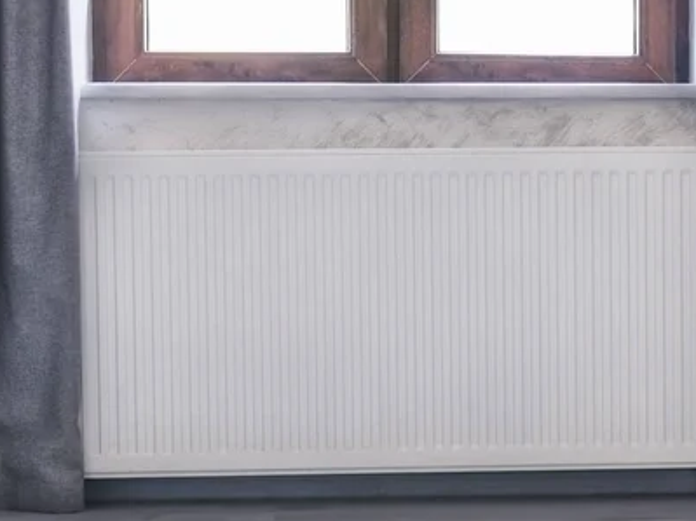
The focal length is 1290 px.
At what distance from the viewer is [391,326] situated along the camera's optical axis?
2.37m

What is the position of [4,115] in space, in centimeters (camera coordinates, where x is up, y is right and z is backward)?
(25, -61, -231)

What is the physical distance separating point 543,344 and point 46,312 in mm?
901

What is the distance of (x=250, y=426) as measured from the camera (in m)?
2.36

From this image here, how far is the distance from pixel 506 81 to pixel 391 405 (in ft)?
2.29

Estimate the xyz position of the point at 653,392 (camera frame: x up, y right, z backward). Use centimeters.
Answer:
(-25, 57, -238)

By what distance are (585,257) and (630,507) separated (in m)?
0.47

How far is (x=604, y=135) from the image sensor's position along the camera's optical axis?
8.13 feet

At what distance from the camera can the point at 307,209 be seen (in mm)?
2357

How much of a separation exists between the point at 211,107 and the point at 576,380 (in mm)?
854

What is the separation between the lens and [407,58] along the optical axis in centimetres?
258

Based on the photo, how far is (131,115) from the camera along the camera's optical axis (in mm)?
2455

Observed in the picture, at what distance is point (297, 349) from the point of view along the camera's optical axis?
93.2 inches

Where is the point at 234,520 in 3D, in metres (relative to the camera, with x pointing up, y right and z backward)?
(-0.46, -0.20, -2.28)

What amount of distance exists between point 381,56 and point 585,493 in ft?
3.11

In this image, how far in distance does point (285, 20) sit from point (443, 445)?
91 centimetres

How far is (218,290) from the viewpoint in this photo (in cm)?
236

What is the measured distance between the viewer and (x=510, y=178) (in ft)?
7.78
